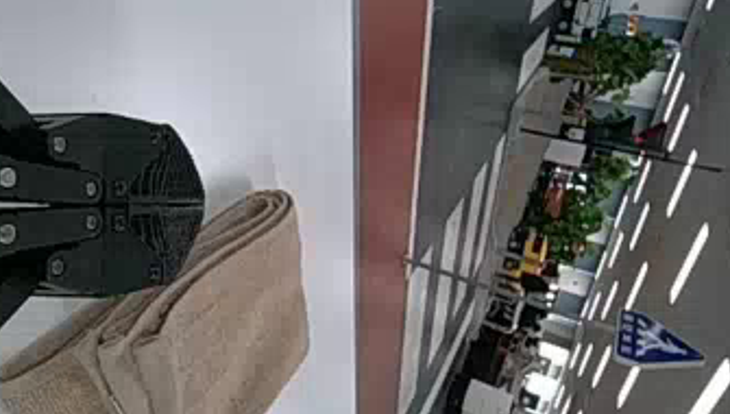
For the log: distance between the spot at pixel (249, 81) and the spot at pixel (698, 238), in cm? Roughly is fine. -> 716 cm.
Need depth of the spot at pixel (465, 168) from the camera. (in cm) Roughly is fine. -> 472 cm.
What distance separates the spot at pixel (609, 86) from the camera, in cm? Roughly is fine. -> 817 cm.
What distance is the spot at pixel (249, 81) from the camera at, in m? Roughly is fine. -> 0.35 m.
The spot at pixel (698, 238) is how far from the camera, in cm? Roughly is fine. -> 602 cm.
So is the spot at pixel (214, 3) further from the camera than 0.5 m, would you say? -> No.
